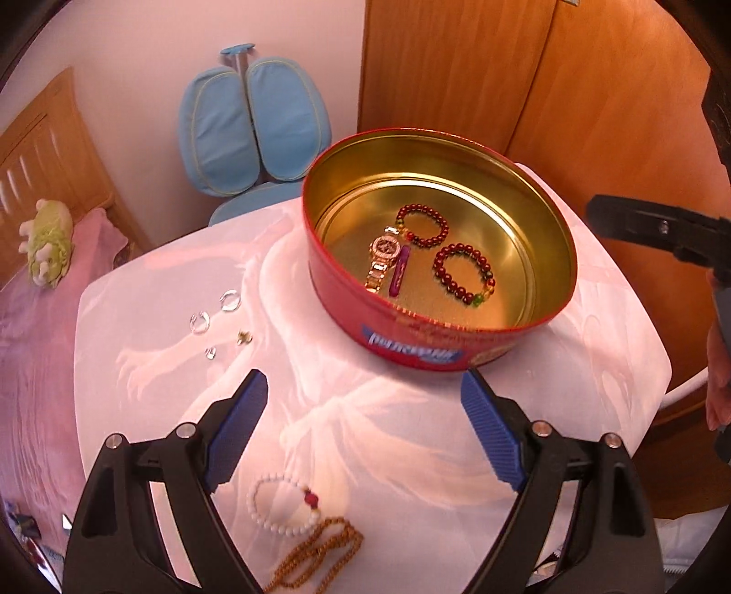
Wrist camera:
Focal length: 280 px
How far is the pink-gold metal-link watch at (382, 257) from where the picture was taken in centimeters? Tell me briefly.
Depth: 27.2 centimetres.

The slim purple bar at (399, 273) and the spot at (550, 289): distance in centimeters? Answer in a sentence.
The distance is about 15.9 centimetres.

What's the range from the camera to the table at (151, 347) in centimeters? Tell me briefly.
22.1 centimetres.

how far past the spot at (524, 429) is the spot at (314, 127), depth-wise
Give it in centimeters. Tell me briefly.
Roughly 60.9 centimetres farther from the camera.

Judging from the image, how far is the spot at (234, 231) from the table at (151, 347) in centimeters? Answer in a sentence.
The distance is about 16.2 centimetres.

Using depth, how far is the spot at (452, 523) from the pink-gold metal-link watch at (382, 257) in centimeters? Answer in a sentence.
It's about 25.3 centimetres.

